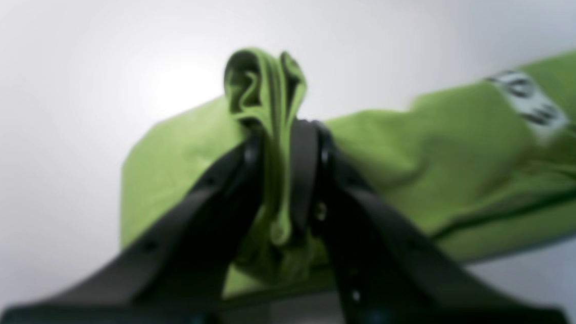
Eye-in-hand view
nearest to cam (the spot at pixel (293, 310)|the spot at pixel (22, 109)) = spot at pixel (293, 310)
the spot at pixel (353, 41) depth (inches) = 7.5
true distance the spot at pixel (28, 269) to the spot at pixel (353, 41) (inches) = 11.1
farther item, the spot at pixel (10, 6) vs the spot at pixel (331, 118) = spot at pixel (10, 6)
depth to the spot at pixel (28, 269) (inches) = 7.6
